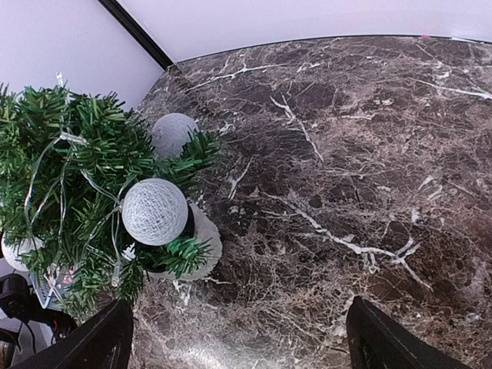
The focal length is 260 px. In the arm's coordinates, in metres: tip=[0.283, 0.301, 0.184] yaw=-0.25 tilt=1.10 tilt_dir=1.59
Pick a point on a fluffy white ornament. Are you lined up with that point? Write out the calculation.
Fluffy white ornament: at (154, 213)
Where the gripper would land if it went straight down: (325, 326)
Offset right in the picture ~ -0.069 m
Offset up in the picture ~ 0.069 m
Picture right, in the arm's axes = (cos(yaw), sin(yaw)) = (cos(-0.25), sin(-0.25)) = (0.969, -0.247)
Picture up, in the arm's axes = (-sin(yaw), cos(yaw)) = (0.247, 0.969)
Move = offset right * picture right + offset up * picture up = -0.069 * (0.969, -0.247) + 0.069 * (0.247, 0.969) = (-0.050, 0.084) m
New position = tip + move = (0.283, 0.301) + (-0.050, 0.084) = (0.233, 0.385) m
Length of the move = sqrt((-0.050)**2 + 0.084**2) = 0.098 m
Lined up (within 0.02 m)? 0.098 >= 0.02, so no
